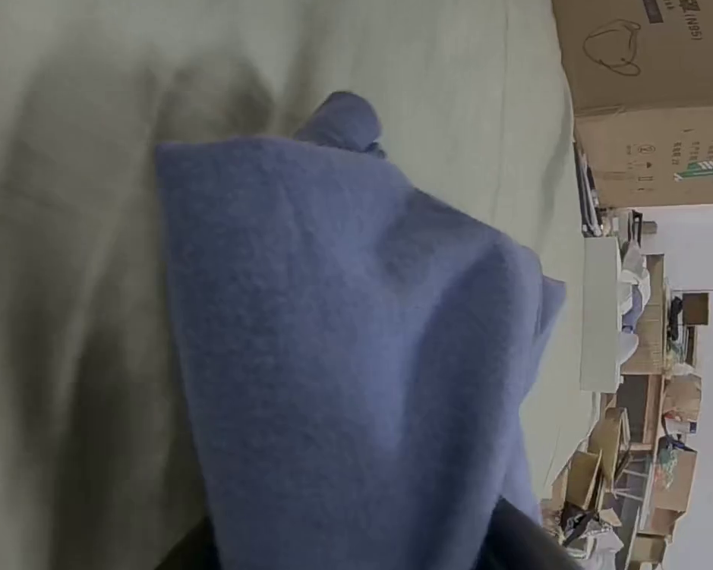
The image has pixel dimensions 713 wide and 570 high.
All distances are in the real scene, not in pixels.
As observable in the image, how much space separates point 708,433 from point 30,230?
3277 millimetres

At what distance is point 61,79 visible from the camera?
0.232 ft

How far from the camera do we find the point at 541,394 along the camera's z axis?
41.2 cm

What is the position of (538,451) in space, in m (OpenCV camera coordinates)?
(0.194, 0.179, 0.414)

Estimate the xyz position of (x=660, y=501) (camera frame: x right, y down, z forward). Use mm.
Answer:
(1903, 1373, 2050)

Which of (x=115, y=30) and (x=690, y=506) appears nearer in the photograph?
(x=115, y=30)

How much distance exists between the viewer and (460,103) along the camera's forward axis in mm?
237

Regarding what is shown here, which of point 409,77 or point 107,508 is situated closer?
point 107,508

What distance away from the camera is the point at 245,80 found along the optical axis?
11.2 cm

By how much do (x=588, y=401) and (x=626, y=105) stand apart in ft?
1.938

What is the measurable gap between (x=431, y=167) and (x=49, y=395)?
184 millimetres

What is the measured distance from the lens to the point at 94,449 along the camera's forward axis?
7.9 cm

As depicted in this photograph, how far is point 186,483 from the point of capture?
97 millimetres

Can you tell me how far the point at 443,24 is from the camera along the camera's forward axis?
0.224m

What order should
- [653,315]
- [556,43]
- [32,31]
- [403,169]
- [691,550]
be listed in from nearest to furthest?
[32,31]
[403,169]
[556,43]
[653,315]
[691,550]

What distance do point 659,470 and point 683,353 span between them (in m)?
0.758

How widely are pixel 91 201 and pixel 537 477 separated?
0.492 m

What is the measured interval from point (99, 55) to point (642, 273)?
4.147 feet

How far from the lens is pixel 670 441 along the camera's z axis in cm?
198.9

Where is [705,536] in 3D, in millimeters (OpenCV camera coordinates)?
(2361, 1733, 1959)

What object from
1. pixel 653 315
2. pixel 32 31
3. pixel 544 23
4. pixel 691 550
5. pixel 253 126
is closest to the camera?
pixel 32 31

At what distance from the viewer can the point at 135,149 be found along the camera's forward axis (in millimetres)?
87

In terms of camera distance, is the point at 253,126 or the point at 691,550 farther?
the point at 691,550
